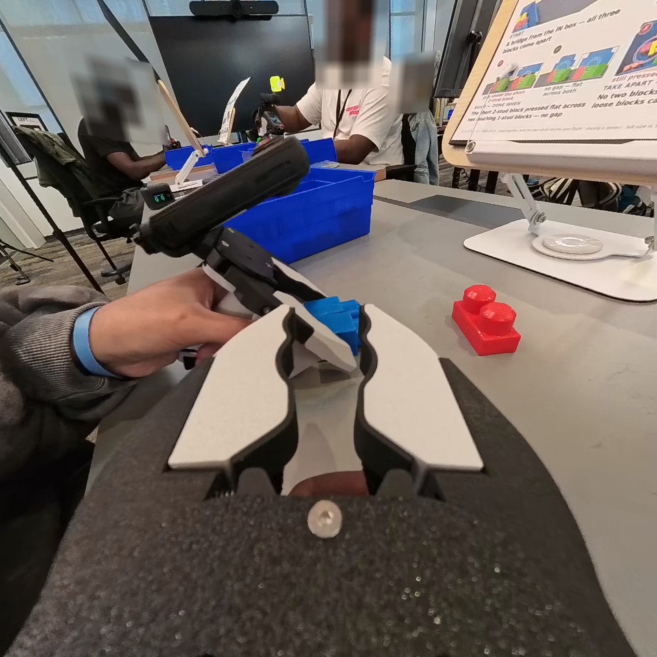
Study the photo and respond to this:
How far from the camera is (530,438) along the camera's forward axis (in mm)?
181

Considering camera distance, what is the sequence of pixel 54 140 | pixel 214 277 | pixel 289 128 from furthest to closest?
pixel 54 140 → pixel 289 128 → pixel 214 277

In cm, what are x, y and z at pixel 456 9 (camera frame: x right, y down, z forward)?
(38.6, -96.3, 83.1)

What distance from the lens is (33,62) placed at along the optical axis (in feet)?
10.60

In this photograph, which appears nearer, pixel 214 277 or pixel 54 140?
pixel 214 277

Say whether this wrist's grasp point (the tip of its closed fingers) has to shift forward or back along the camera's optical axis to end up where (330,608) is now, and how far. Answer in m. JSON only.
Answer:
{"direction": "back", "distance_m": 0.104}

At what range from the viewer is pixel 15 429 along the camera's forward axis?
192 mm

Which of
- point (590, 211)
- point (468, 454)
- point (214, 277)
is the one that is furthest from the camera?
point (590, 211)

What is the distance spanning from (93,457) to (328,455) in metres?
0.18

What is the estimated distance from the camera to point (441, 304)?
31.3 cm

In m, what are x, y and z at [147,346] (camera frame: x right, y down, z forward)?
(-0.132, 0.013, 0.201)

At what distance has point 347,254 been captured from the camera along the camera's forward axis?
0.46 metres

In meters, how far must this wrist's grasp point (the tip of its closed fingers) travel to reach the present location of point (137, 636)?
0.12

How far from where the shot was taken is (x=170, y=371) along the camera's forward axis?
0.28 m

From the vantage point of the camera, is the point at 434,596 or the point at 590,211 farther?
the point at 590,211

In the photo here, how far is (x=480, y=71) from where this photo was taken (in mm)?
347

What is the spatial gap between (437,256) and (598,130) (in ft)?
0.64

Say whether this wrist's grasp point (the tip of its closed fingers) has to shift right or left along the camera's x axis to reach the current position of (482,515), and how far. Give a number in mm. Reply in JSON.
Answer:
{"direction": "right", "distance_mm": 30}

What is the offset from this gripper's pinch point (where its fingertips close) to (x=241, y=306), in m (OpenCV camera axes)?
(-0.068, -0.008, 0.074)

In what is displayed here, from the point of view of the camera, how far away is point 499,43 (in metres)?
0.33

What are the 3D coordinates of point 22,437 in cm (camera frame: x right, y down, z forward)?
(-21.7, 7.7, 19.5)

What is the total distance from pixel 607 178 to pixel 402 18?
6682 millimetres

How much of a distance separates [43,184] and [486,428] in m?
2.84

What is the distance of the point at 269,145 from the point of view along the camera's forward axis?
18.3 cm

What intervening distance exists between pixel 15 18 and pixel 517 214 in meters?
5.58

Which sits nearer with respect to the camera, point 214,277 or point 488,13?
point 214,277
